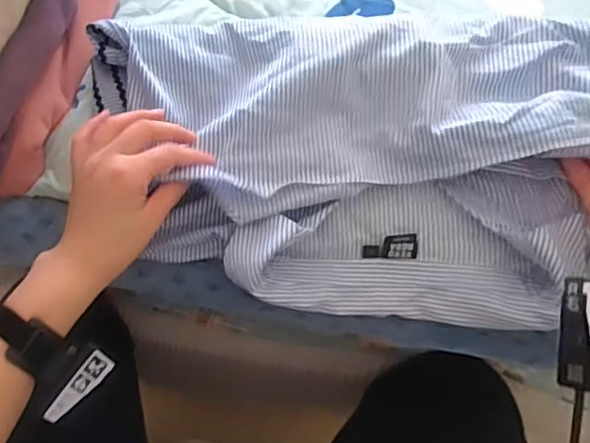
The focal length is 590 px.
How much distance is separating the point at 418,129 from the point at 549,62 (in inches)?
5.25

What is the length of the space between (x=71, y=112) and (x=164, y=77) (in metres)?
0.100

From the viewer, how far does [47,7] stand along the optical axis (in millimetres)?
498

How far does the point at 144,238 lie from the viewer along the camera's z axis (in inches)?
17.72

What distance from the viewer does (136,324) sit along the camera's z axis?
69.1 cm

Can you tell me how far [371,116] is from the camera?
1.675 ft

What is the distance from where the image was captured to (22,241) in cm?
50.2

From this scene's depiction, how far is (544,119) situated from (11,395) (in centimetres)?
44.9

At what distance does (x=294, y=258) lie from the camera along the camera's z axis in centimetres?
51.0

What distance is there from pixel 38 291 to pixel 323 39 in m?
0.320

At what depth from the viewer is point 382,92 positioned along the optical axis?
1.681 ft

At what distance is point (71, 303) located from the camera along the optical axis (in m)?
0.419

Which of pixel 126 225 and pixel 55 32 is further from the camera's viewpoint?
pixel 55 32

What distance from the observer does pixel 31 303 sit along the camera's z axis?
402 mm

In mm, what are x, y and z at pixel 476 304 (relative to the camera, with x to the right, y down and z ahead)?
(143, 67, 509)

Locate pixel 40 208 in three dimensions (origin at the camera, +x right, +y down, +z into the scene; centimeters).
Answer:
(-23.7, -1.2, 51.4)

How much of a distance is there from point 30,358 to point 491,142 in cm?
38.9

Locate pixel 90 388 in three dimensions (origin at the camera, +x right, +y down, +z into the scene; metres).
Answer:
(-0.160, 0.130, 0.439)

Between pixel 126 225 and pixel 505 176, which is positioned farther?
pixel 505 176

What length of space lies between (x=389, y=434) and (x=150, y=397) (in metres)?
0.408
